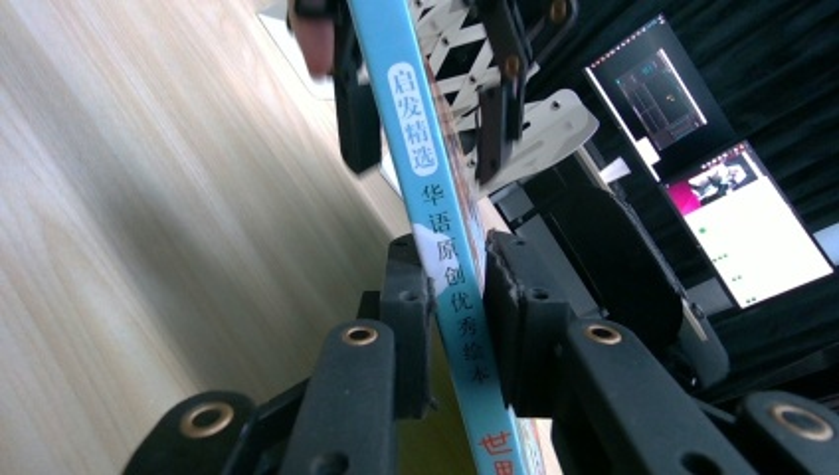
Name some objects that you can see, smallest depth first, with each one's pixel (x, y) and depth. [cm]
black curtain: [772, 66]; 179.4 cm
computer monitor: [731, 206]; 186.8 cm
computer monitor: [652, 88]; 187.6 cm

